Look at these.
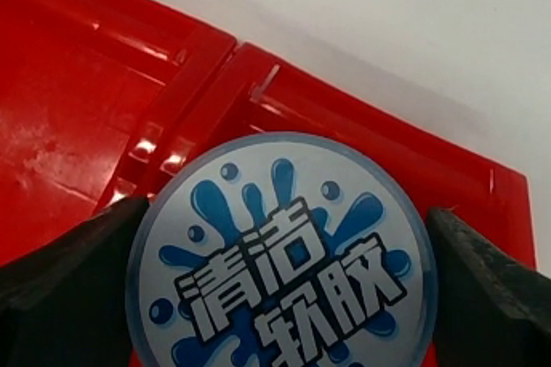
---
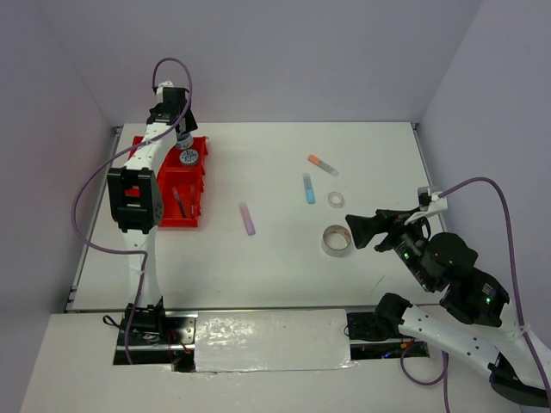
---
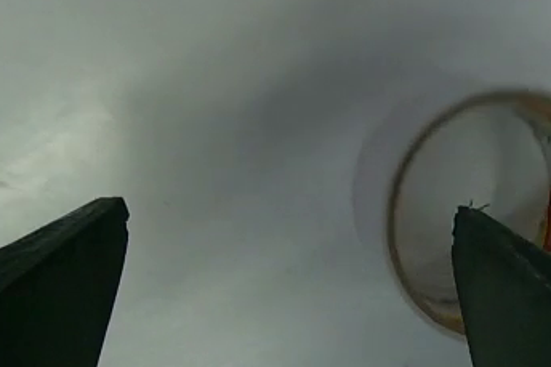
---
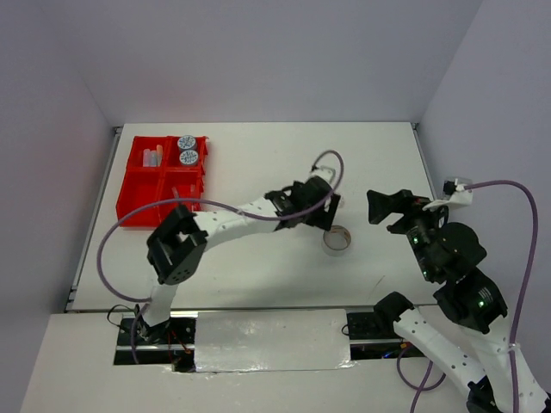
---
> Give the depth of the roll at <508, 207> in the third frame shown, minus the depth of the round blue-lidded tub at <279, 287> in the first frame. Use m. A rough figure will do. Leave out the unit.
0.13
